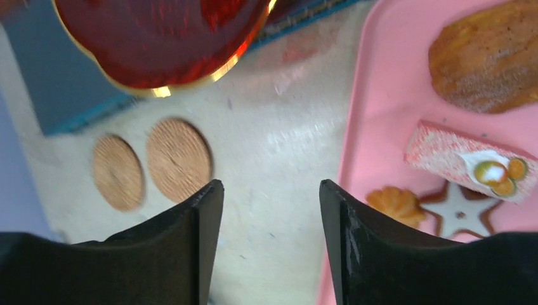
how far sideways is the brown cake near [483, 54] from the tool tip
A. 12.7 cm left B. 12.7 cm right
B.
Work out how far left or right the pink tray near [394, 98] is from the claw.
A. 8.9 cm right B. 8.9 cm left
A.
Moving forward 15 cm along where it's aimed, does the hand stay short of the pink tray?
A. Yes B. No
B.
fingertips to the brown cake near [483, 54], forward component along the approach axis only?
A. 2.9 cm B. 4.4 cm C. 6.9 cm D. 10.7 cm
C.
